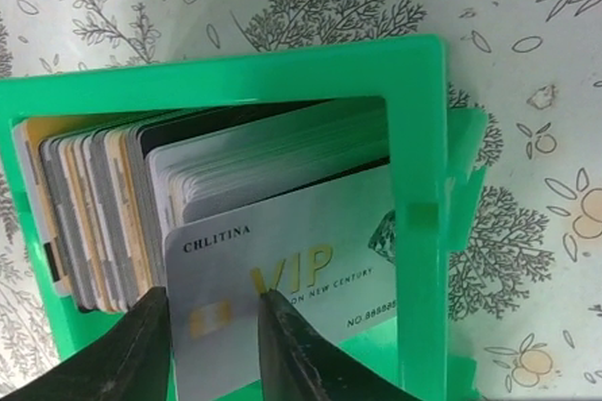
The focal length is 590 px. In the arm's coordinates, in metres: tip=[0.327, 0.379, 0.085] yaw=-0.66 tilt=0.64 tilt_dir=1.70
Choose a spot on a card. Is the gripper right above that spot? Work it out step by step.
Card: at (305, 243)
Where the gripper would land: (214, 295)
Gap right in the image ≈ 0.019 m
Gap up in the image ≈ 0.015 m
Image right, in the arm's axes = (cos(yaw), sin(yaw)) = (cos(-0.66), sin(-0.66)) = (0.790, -0.613)
Image up, in the arm's axes = (-sin(yaw), cos(yaw)) = (0.613, 0.790)
Move = gap right × image right + gap up × image up = 0.019 × (0.790, -0.613) + 0.015 × (0.613, 0.790) = (0.024, 0.000) m
New position = tip + move = (0.327, 0.379) + (0.024, 0.000) = (0.351, 0.379) m
Distance to move = √(0.024² + 0.000²) = 0.024 m
Lined up (within 0.02 m)? 0.024 ≥ 0.02, so no
